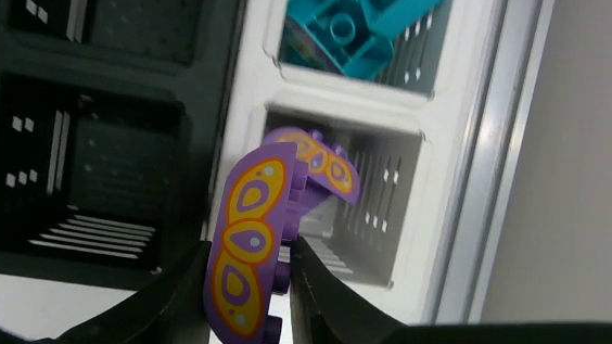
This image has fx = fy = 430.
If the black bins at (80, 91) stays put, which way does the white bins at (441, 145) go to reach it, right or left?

left

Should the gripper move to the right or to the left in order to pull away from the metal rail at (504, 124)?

left

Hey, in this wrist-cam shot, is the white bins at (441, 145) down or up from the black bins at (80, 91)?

down

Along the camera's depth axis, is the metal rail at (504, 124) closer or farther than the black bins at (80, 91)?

farther

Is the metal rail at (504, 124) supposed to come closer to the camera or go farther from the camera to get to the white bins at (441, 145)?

closer

